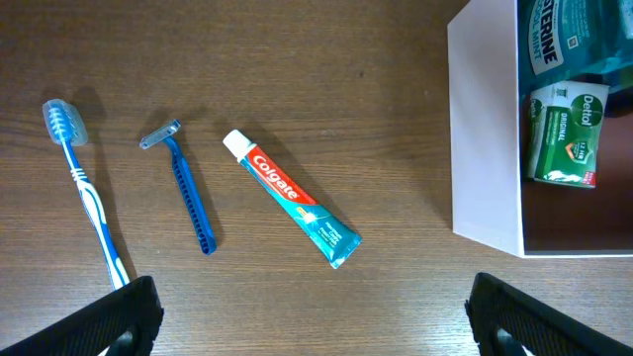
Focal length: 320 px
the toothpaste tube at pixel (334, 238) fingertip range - 18 centimetres
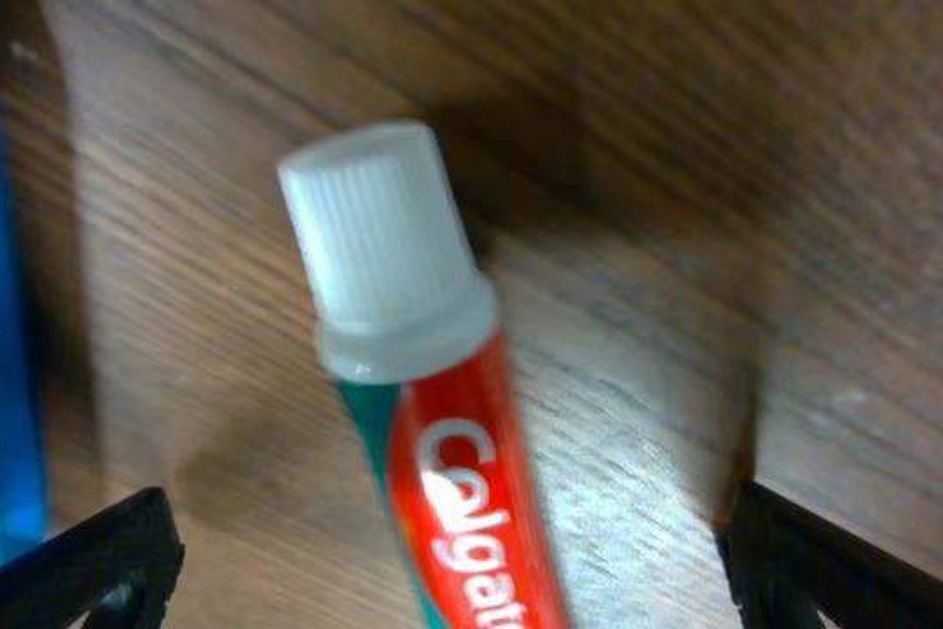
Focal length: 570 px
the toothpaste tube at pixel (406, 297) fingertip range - 5 centimetres
